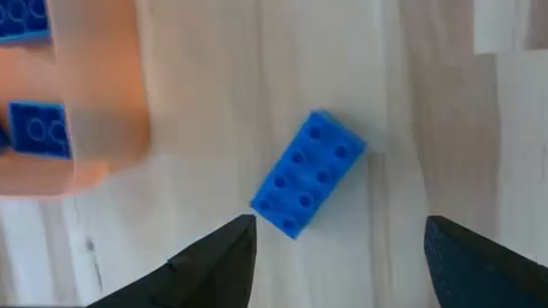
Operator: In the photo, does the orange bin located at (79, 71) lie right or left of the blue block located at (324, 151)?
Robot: left
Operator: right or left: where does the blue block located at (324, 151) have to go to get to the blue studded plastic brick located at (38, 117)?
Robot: left
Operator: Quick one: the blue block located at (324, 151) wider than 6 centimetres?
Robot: no
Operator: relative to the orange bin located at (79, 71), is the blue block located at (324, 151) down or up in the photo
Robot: down
